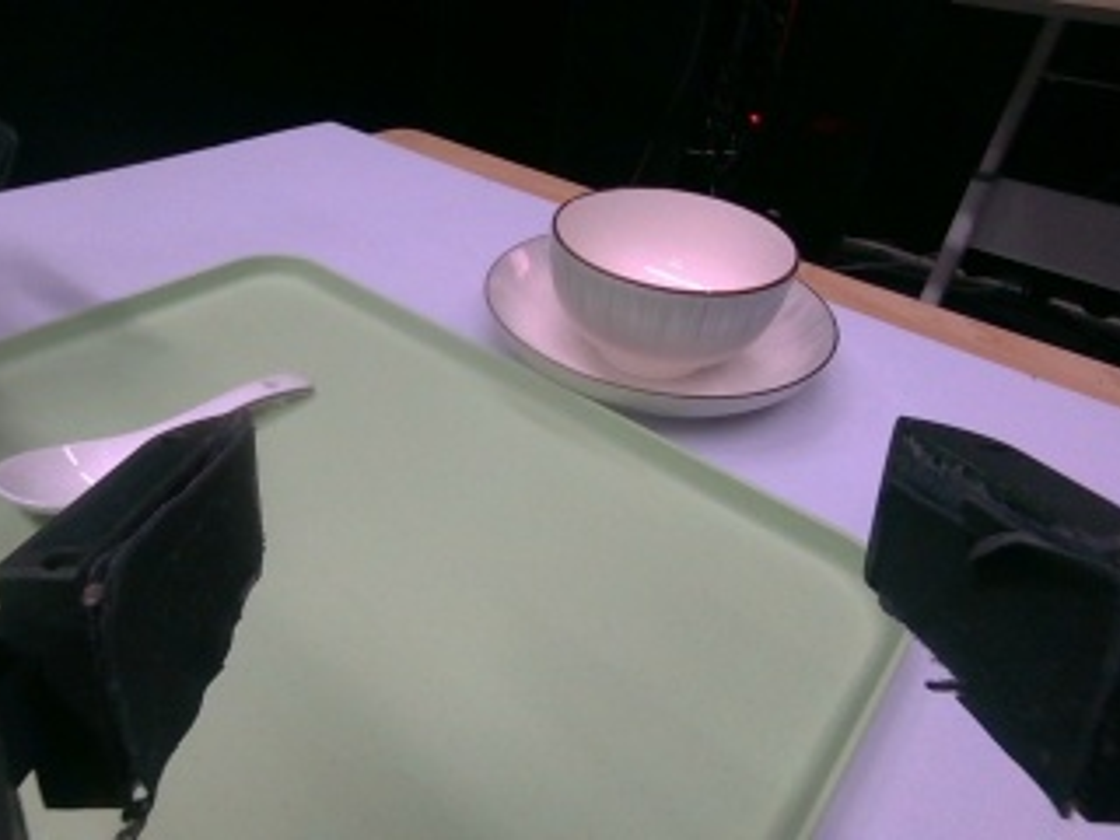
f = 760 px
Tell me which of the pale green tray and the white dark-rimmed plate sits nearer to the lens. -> pale green tray
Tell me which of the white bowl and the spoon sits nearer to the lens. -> spoon
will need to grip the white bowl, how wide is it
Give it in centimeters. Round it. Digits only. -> 10
